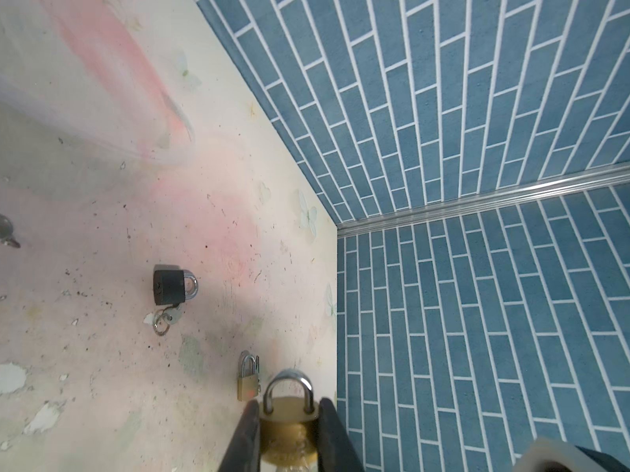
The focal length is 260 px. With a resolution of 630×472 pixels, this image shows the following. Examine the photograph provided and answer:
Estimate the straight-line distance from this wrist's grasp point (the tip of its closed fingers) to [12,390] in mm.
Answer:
187

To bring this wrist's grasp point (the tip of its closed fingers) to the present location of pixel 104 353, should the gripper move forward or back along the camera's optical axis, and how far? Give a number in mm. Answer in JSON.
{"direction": "forward", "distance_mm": 101}

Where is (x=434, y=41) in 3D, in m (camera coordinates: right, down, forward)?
(0.181, -0.280, 0.461)

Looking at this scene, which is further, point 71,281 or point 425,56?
point 425,56

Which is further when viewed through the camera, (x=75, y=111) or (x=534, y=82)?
(x=534, y=82)

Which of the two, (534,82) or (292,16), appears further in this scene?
(534,82)

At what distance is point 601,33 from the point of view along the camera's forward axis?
0.461 m

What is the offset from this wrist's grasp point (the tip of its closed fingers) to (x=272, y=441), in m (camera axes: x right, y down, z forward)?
(-0.002, -0.001, -0.015)

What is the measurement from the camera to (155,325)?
0.233 m

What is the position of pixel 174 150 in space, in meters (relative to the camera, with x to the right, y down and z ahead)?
(-0.164, -0.091, 0.297)

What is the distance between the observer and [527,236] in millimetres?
701

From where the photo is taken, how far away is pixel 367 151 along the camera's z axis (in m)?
0.645

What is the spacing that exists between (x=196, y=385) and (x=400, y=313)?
0.583m

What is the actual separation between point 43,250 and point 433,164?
712mm

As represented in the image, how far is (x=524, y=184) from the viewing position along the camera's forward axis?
73.4 cm

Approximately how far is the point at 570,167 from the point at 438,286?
374 mm

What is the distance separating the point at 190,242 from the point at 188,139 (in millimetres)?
121

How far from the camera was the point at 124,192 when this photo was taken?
0.760 ft

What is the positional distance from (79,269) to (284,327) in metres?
0.326

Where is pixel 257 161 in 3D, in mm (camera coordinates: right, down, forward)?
(-103, -118, 462)

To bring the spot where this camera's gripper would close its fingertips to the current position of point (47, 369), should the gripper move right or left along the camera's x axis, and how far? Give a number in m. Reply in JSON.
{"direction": "left", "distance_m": 0.172}

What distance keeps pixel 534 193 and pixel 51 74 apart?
0.913 m

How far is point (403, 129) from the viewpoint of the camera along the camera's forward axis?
0.595m

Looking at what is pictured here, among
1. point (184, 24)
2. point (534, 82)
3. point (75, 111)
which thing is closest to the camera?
point (75, 111)

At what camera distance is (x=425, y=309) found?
708 millimetres

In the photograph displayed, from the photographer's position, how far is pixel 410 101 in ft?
1.784

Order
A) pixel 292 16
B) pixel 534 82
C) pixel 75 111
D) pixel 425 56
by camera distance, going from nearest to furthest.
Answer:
pixel 75 111, pixel 292 16, pixel 425 56, pixel 534 82
